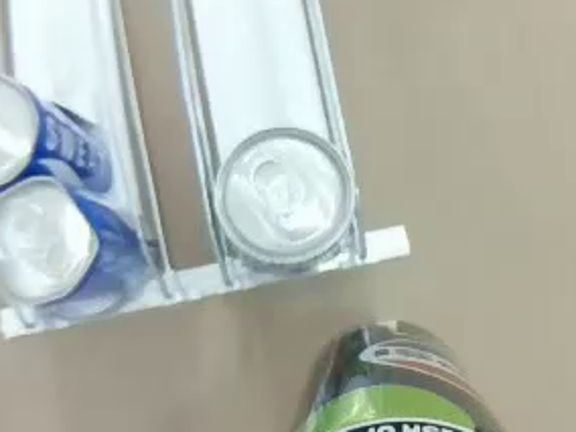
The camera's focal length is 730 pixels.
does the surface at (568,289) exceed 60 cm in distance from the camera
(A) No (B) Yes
A
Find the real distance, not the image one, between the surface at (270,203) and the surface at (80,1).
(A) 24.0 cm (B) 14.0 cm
A
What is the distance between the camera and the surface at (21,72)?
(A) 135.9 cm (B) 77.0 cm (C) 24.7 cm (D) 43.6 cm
D
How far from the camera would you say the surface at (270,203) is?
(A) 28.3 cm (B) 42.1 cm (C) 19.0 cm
A
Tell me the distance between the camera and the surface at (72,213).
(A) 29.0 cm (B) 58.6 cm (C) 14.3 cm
A
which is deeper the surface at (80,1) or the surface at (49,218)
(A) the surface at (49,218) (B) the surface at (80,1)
B
